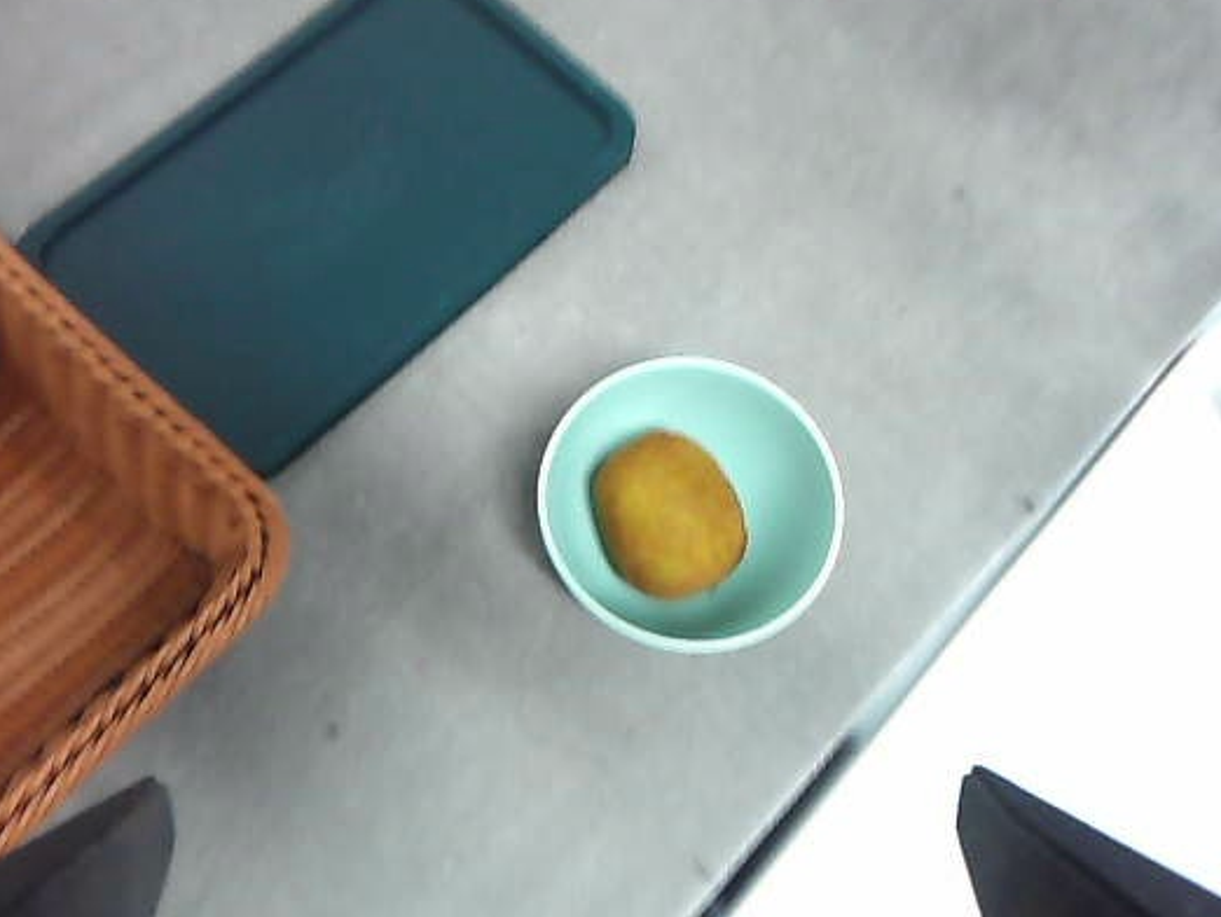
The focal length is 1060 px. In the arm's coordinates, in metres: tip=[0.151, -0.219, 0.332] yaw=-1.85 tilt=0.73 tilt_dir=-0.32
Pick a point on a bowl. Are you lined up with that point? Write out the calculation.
Bowl: at (798, 466)
Spot straight below the gripper: (546, 913)
Offset right in the picture ≈ 0.102 m
Offset up in the picture ≈ 0.171 m
Picture right, in the arm's axes = (cos(yaw), sin(yaw)) = (cos(-1.85), sin(-1.85)) = (-0.276, -0.961)
Picture up, in the arm's axes = (-sin(yaw), cos(yaw)) = (0.961, -0.276)
Move = offset right · picture right + offset up · picture up = 0.102 · (-0.276, -0.961) + 0.171 · (0.961, -0.276) = (0.136, -0.145) m
New position = tip + move = (0.151, -0.219) + (0.136, -0.145) = (0.287, -0.364) m
Distance to move = √(0.136² + (-0.145)²) = 0.199 m
Lined up (within 0.02 m)? 0.199 ≥ 0.02, so no
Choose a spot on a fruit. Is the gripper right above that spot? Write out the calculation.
Fruit: at (665, 513)
Spot straight below the gripper: (546, 913)
Offset right in the picture ≈ 0.046 m
Offset up in the picture ≈ 0.148 m
Picture right, in the arm's axes = (cos(yaw), sin(yaw)) = (cos(-1.85), sin(-1.85)) = (-0.276, -0.961)
Picture up, in the arm's axes = (-sin(yaw), cos(yaw)) = (0.961, -0.276)
Move = offset right · picture right + offset up · picture up = 0.046 · (-0.276, -0.961) + 0.148 · (0.961, -0.276) = (0.130, -0.085) m
New position = tip + move = (0.151, -0.219) + (0.130, -0.085) = (0.281, -0.304) m
Distance to move = √(0.130² + (-0.085)²) = 0.155 m
Lined up (within 0.02 m)? 0.155 ≥ 0.02, so no
